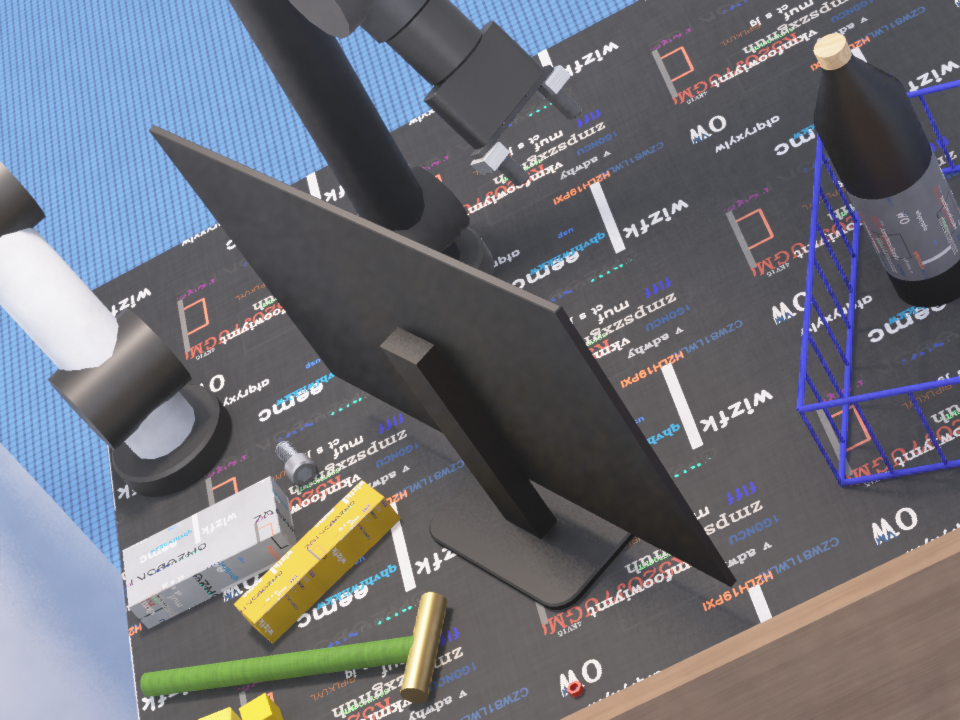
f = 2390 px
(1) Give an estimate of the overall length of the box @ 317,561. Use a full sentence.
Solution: Physically, the box @ 317,561 is about 0.6 feet in length.
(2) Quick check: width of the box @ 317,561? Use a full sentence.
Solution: The breadth of the box @ 317,561 is about 0.2 feet.
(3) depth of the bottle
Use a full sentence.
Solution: The camera sees the bottle at a depth of 7.2 feet.
